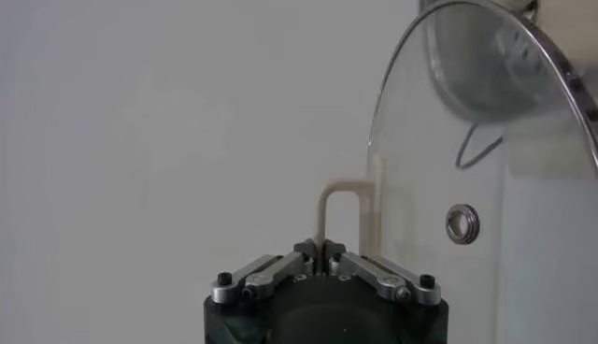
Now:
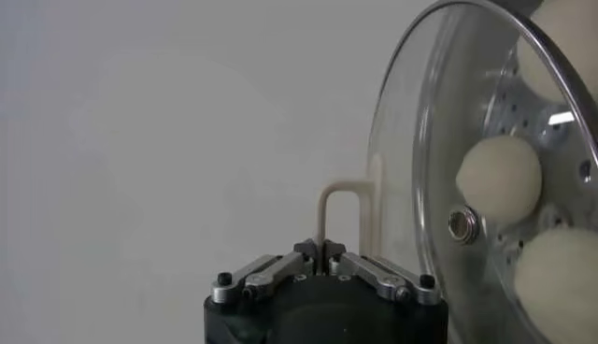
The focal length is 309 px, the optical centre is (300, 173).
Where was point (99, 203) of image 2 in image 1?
[89, 92]
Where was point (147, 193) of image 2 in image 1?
[137, 78]
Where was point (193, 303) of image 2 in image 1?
[194, 190]
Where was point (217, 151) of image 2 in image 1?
[207, 30]
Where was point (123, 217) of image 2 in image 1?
[115, 105]
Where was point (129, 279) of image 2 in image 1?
[127, 170]
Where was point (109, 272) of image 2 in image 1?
[107, 163]
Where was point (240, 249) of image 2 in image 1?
[238, 132]
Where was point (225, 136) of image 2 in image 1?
[214, 13]
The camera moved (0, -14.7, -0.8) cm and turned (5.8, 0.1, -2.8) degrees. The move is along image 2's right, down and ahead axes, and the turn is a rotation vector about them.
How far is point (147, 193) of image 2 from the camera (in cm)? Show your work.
In image 1: (137, 78)
Lens distortion: small
Corrected for the turn = (137, 78) rotated by (-5.8, -0.1, 2.8) degrees = (145, 104)
Shift in y = 104 - 193 = -89 px
Pixels from centre = 104 - 173 = -69 px
Depth = (focal length * move down - pixels from centre * move ahead) / shift = (309 * (-14.7) - (-69) * (-0.8)) / (-89) = (-4542.3 - 55.2) / (-89) = -4597.5 / (-89) = 51.7 cm
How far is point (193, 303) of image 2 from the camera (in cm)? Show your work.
In image 1: (194, 190)
Lens distortion: small
Corrected for the turn = (194, 190) rotated by (-5.8, -0.1, 2.8) degrees = (191, 216)
Shift in y = 216 - 303 = -87 px
Pixels from centre = 216 - 173 = 43 px
Depth = (focal length * move down - pixels from centre * move ahead) / shift = (309 * (-14.7) - 43 * (-0.8)) / (-87) = (-4542.3 - (-34.4)) / (-87) = -4507.9 / (-87) = 51.8 cm
